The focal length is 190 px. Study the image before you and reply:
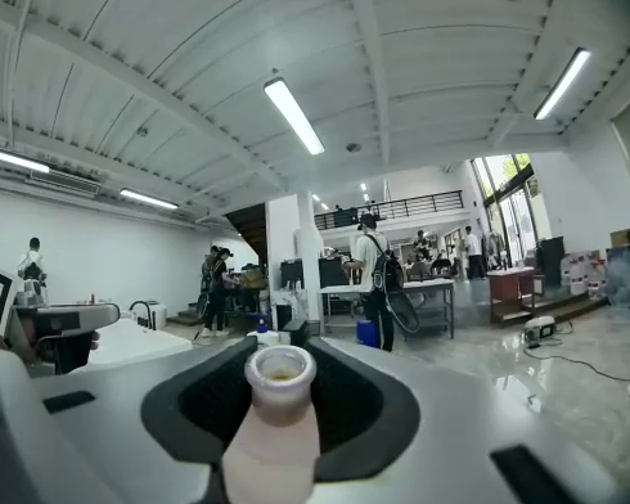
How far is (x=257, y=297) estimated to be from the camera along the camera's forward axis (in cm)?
389.3

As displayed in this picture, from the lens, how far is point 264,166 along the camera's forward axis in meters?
2.957

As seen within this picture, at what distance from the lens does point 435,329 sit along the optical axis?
9.539ft

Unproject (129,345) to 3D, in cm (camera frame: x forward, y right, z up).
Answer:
(105.4, -145.5, -78.2)

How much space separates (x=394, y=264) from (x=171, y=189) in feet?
13.312

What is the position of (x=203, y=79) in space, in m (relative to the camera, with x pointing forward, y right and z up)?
(1.323, -1.032, 1.731)

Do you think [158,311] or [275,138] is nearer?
[275,138]

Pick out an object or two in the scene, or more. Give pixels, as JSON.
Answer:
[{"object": "small pale pink bottle", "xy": [271, 444]}]

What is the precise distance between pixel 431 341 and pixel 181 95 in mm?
4387

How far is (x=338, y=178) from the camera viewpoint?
350.6 centimetres

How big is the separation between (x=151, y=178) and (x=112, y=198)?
172.4 centimetres

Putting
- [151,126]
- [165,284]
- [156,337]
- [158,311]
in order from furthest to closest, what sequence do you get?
[165,284] → [158,311] → [151,126] → [156,337]

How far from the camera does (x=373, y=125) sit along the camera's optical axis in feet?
7.977

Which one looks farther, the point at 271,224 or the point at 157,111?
the point at 271,224

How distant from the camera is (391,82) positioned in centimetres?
170.3

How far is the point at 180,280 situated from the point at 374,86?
19.635 ft

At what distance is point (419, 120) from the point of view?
2.320m

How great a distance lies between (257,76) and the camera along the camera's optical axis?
1.470 meters
